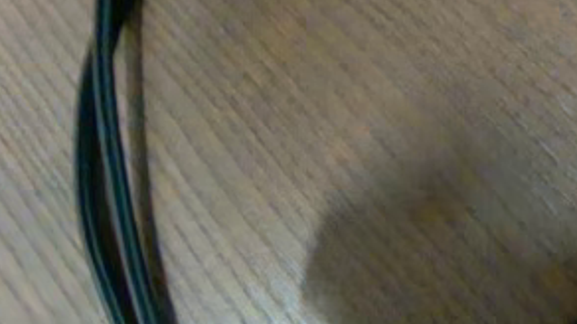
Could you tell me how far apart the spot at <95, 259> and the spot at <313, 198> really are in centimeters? 5.3
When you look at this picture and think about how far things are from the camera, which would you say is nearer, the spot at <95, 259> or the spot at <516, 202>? spot at <516, 202>
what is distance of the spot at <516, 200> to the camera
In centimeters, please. 11.0
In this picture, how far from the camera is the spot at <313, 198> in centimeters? 12.8
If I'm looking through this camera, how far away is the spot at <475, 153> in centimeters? 11.5
